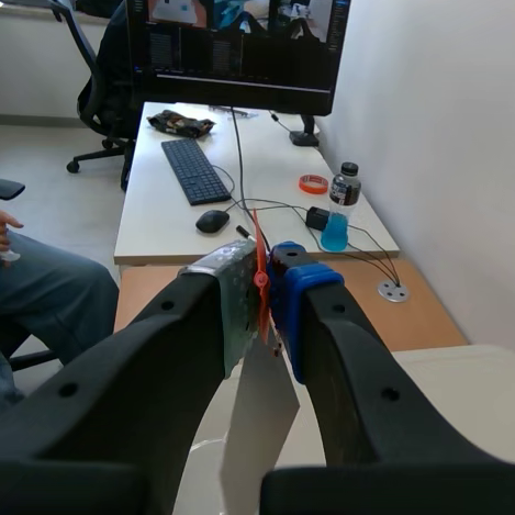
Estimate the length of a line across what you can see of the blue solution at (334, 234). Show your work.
Real size: about 9.3 cm
Edge pixels: (334, 213), (334, 250)
Apparent size = 250 - 213 = 37 px
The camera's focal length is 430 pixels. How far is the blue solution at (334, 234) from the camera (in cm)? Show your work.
Distance = focal length * real size / apparent size = 430 * 9.3 / 37 = 108.1 cm
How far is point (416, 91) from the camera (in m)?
1.072
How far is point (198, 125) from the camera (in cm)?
151.8
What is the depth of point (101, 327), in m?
1.169
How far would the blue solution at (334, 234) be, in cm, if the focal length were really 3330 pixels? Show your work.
Distance = focal length * real size / apparent size = 3330 * 9.3 / 37 = 837.0 cm
